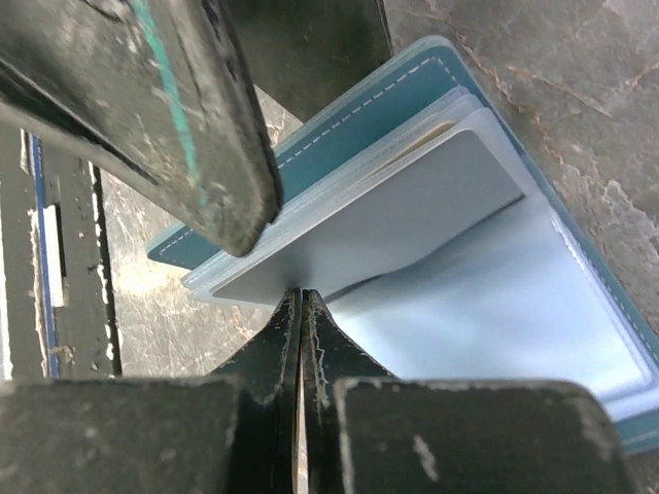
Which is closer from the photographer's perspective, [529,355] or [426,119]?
[426,119]

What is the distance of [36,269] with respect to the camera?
0.294m

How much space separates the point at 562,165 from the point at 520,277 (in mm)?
39

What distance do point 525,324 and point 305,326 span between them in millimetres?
73

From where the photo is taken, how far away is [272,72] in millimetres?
133

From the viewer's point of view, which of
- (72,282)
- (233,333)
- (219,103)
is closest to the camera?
(219,103)

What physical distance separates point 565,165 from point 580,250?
0.028m

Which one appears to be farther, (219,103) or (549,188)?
(549,188)

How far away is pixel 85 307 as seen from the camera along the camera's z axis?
0.876ft

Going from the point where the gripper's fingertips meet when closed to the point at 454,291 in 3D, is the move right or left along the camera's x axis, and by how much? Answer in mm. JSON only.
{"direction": "right", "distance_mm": 50}

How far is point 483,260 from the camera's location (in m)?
0.144

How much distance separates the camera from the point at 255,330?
202 mm

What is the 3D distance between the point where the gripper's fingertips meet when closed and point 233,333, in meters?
0.073

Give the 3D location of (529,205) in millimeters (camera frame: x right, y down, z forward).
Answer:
(61, -13, 140)

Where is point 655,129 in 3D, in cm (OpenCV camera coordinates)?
(9.5, -3.4, 13.4)

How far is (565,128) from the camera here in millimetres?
145

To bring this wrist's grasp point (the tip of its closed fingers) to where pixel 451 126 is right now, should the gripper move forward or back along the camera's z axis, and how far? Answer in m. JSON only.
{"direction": "back", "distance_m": 0.051}

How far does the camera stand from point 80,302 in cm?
27.0

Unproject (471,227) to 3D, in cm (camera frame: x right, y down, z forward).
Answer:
(4.5, -0.6, 14.3)

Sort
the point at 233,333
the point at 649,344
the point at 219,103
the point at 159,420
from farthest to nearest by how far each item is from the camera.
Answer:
the point at 233,333
the point at 649,344
the point at 219,103
the point at 159,420

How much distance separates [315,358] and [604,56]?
0.131 metres

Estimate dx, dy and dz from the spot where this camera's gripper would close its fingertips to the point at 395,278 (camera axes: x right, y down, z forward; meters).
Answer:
(0.032, -0.006, 0.008)

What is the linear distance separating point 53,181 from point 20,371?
134 millimetres

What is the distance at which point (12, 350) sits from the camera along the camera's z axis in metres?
0.303

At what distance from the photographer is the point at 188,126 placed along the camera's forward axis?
0.062m

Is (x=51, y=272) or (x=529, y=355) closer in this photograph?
(x=529, y=355)

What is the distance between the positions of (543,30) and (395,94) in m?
0.085
